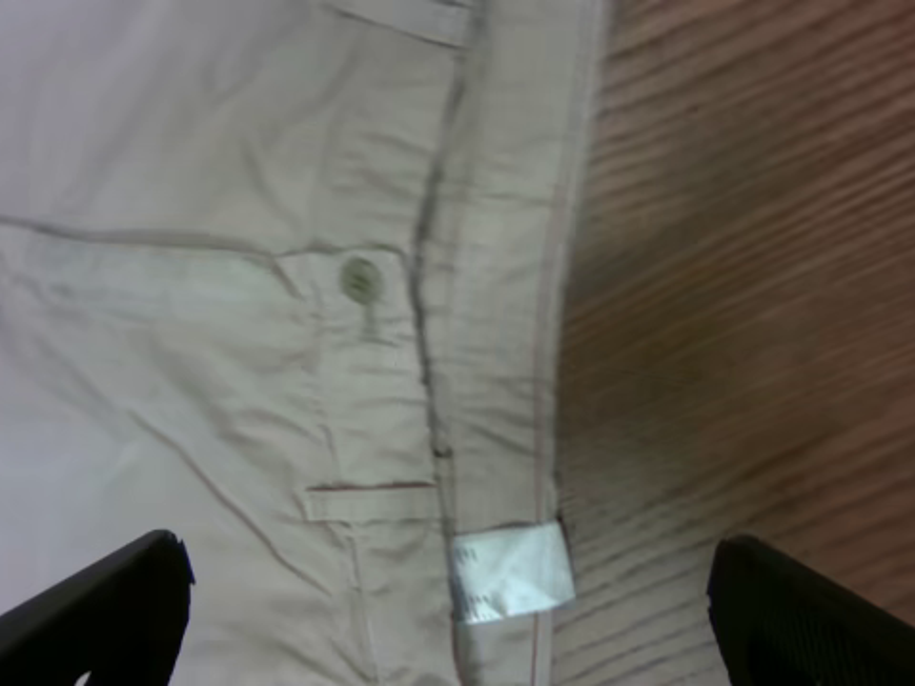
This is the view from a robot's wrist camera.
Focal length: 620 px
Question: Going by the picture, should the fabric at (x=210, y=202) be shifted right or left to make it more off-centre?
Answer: left

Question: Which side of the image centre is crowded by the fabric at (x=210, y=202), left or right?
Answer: left

